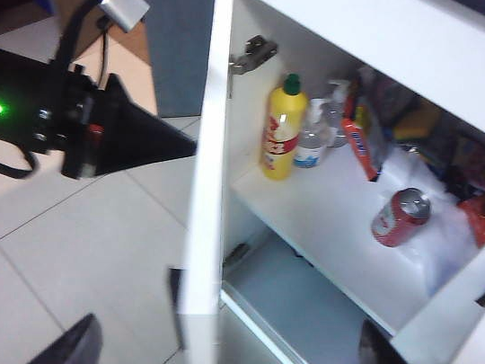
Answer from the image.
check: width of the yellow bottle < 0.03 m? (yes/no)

no

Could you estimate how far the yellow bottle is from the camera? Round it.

approximately 0.65 m

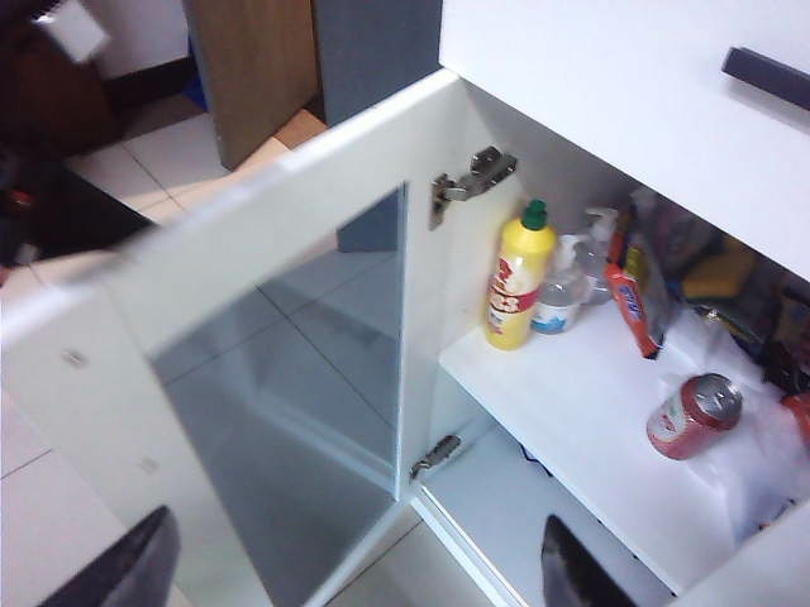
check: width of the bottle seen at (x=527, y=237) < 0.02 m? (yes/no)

no

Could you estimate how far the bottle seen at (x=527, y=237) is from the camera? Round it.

approximately 0.64 m

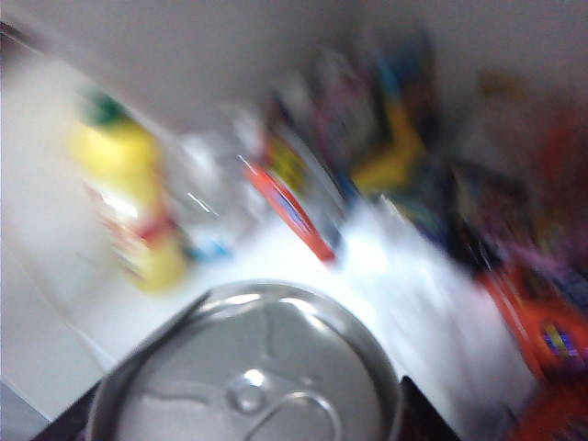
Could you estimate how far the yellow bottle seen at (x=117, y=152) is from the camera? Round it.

approximately 0.33 m

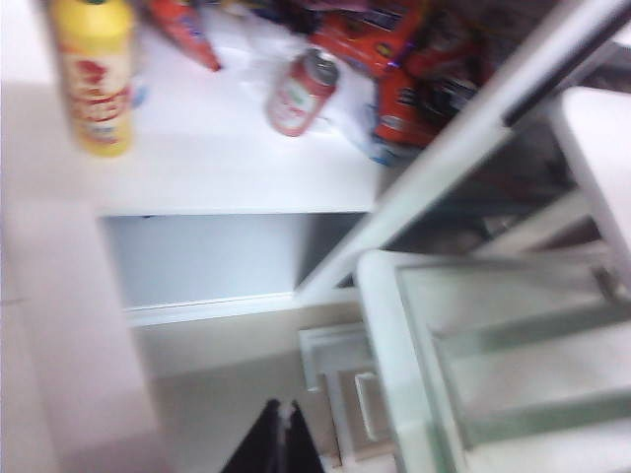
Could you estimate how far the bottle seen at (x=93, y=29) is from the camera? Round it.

approximately 0.37 m

